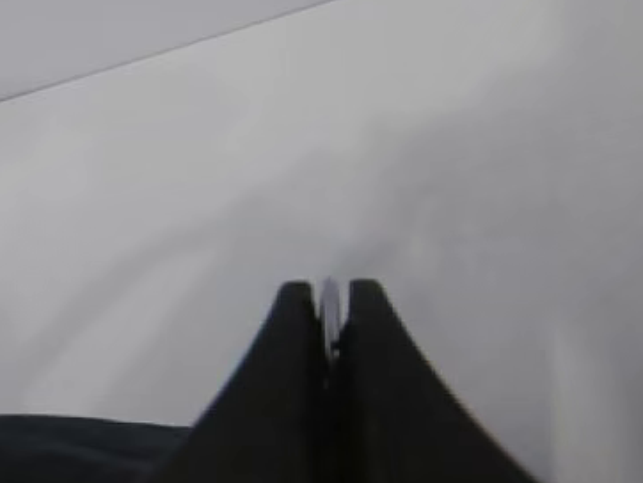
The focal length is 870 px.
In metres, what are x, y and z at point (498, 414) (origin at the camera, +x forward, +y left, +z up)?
(0.314, -0.062, -0.061)

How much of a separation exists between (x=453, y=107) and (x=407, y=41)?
0.169 feet

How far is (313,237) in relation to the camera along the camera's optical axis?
1.288ft

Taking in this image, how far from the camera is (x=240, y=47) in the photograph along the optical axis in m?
0.478

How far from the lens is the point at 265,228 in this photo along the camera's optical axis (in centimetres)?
41.0

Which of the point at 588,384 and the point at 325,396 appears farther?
the point at 588,384

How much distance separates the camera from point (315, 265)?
0.385 m

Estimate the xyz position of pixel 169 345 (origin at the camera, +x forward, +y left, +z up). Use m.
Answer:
(0.409, 0.070, -0.047)

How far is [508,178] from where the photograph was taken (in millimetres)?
354

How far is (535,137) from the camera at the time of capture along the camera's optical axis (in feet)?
1.167

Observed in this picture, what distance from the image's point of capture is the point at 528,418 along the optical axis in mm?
308

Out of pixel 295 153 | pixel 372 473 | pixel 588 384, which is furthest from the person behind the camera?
pixel 295 153

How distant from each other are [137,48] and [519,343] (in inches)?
11.78

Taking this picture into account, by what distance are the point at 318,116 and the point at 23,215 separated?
0.196 m

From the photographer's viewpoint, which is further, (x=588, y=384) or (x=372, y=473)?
(x=588, y=384)

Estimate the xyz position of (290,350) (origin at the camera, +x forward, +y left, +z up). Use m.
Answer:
(0.098, 0.003, -0.012)

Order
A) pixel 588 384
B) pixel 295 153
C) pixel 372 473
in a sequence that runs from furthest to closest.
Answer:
pixel 295 153, pixel 588 384, pixel 372 473

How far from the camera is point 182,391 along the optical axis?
1.289 feet

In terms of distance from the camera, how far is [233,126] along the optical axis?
0.452 meters

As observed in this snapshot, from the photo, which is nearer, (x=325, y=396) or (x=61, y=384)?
(x=325, y=396)

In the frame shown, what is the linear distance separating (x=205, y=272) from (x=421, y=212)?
0.112 meters

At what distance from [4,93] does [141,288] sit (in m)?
0.209

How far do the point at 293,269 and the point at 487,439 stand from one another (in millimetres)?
310
